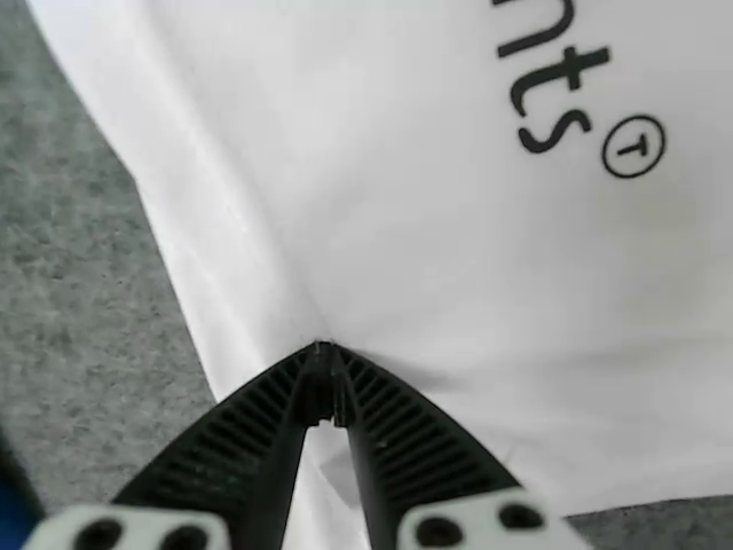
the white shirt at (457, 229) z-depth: 4.6 inches
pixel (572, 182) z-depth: 4.5 inches
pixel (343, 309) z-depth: 4.9 inches
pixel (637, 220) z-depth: 4.5 inches
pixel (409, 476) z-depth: 3.4 inches
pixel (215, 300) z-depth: 4.8 inches
